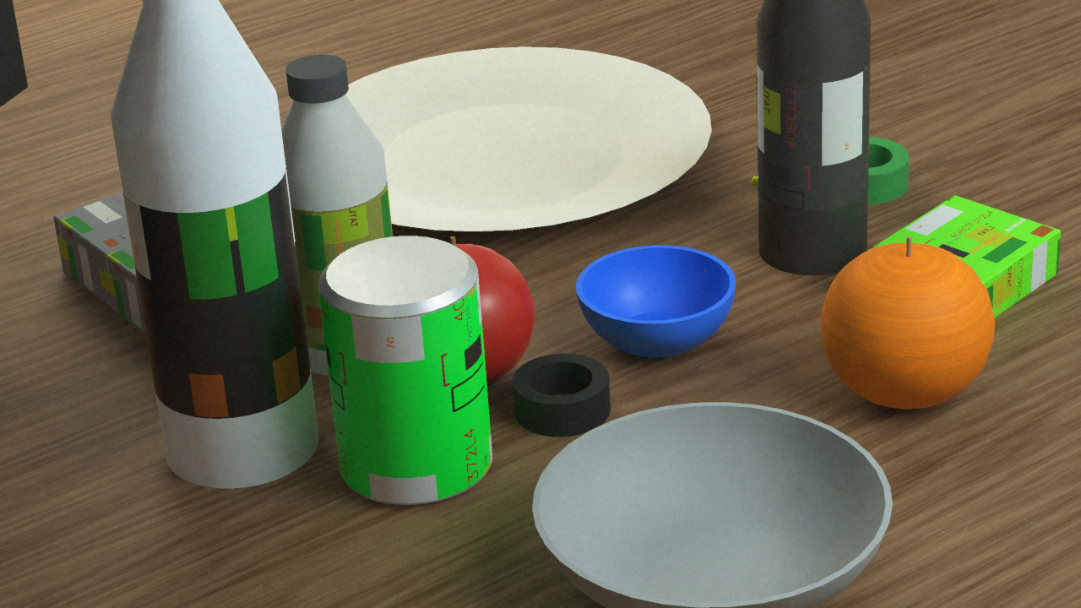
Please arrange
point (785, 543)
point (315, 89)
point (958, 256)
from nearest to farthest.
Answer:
1. point (785, 543)
2. point (315, 89)
3. point (958, 256)

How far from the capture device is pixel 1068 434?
1120 mm

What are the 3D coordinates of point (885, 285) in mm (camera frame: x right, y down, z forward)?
(165, -9, 1109)

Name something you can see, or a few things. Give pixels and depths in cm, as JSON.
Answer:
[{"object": "plate", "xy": [527, 135], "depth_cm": 143.3}]

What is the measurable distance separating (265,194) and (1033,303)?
1.396 ft

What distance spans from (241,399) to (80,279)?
0.796ft

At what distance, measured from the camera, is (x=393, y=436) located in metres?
1.073

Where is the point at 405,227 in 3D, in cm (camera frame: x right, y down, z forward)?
(-7.8, -4.4, 134.4)

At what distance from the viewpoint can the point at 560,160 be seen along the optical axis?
4.591 feet

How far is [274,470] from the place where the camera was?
3.677 ft

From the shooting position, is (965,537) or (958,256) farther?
(958,256)

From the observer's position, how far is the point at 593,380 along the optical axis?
1151 millimetres

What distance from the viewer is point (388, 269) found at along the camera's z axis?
107.1cm

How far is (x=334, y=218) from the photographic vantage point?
1159mm

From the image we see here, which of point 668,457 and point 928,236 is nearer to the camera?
point 668,457

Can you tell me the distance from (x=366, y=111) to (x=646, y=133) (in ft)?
0.588

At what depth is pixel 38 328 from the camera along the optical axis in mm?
1265

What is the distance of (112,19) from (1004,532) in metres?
0.841
